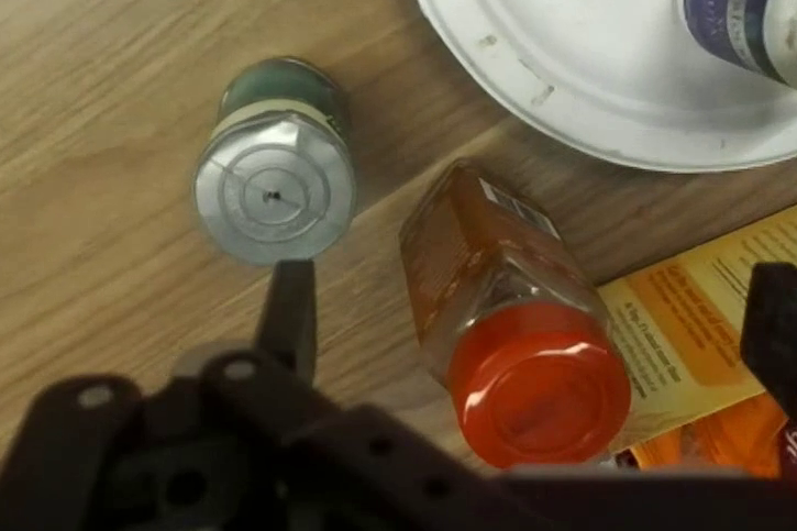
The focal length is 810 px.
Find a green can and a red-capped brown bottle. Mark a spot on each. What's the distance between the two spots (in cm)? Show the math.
Green can: at (275, 179), depth ≈ 21.6 cm
Red-capped brown bottle: at (507, 311), depth ≈ 20.4 cm
Gap across the image ≈ 6.9 cm
Depth gap = 21.6 - 20.4 = 1.2 cm
Distance = √(gap across the image² + depth gap²) = √(6.9² + 1.2²) = 7.0 cm
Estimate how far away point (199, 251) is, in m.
0.295
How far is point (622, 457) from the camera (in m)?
0.253
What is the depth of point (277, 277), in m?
0.145
